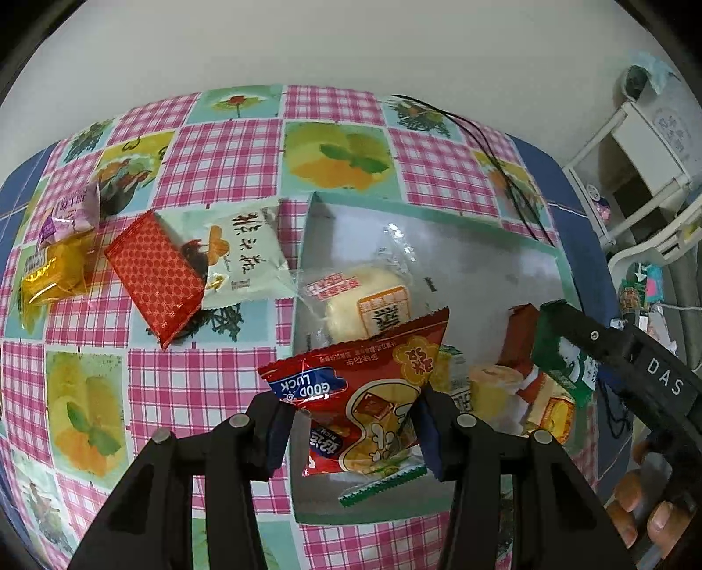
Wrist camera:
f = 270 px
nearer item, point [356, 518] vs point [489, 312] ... Point [356, 518].
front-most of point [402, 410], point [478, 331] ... Point [402, 410].
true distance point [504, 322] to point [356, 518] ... 20.6cm.
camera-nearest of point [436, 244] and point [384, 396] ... Point [384, 396].
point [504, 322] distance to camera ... 22.3cm.
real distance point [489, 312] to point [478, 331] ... 2.4cm.
